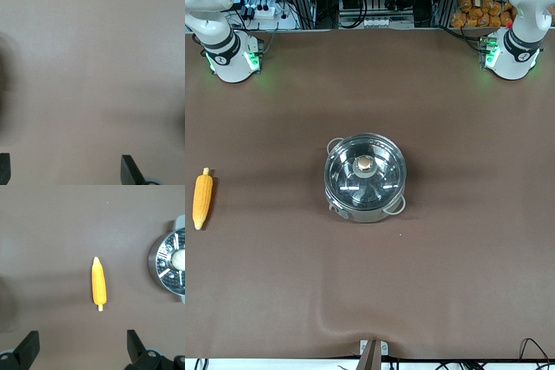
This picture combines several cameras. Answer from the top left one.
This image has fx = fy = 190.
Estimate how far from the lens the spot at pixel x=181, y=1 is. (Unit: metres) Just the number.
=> 0.588
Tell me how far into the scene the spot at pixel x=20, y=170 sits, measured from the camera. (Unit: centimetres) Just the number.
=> 67.8
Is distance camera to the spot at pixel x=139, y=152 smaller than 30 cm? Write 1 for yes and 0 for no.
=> 0
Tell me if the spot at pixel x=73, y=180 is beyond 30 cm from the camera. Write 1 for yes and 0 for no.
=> 1
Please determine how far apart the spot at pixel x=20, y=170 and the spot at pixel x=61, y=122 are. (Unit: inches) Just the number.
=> 9.9
